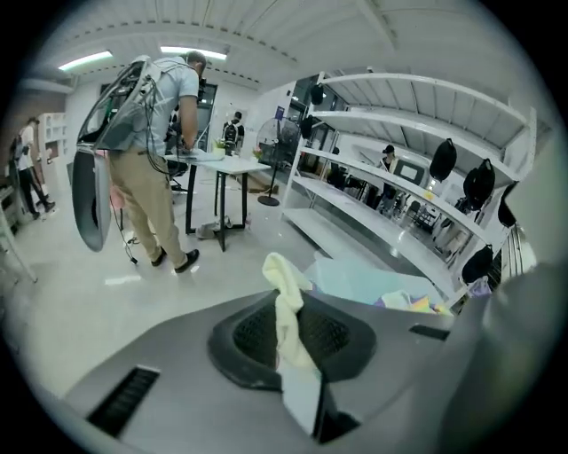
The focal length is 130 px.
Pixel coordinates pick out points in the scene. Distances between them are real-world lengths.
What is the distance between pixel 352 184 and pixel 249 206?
7.527 feet

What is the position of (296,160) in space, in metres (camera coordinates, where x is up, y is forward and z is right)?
(0.811, 1.524, 0.153)

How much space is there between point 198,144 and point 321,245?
13.851 feet

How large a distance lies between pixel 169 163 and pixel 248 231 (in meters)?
1.547

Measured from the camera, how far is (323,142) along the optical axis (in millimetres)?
5427

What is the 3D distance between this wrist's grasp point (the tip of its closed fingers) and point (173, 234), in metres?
0.917

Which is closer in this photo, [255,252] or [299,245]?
[255,252]

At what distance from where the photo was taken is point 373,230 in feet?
3.053

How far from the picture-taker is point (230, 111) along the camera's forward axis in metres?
2.836

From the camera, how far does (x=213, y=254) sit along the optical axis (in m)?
1.089

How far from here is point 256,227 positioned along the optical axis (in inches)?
64.06

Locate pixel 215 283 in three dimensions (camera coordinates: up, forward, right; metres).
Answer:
(-0.419, 0.872, -0.506)

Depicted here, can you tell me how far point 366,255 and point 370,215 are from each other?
0.531 metres

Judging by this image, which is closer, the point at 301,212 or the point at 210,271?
the point at 210,271

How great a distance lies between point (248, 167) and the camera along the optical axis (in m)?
0.925

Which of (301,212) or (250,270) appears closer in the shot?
(250,270)

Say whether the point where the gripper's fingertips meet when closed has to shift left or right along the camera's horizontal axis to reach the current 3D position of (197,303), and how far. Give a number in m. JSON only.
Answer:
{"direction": "left", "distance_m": 0.572}

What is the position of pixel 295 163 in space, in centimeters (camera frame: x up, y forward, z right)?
(77.6, 154.9, 14.3)

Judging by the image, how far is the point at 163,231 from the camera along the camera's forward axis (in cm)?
63.9

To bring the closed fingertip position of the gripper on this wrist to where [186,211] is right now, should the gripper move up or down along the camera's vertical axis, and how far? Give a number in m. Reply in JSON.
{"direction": "up", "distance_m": 0.189}

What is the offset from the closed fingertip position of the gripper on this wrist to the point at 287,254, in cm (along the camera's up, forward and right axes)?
(-24.0, 123.5, 2.0)

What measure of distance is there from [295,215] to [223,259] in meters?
1.079

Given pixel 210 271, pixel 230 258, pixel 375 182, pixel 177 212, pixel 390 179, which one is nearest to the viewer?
pixel 390 179

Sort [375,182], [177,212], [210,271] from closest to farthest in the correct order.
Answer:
[210,271], [177,212], [375,182]

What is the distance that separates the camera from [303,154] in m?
5.178

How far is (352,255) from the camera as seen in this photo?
1.317 metres

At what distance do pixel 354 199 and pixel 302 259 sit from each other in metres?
0.932
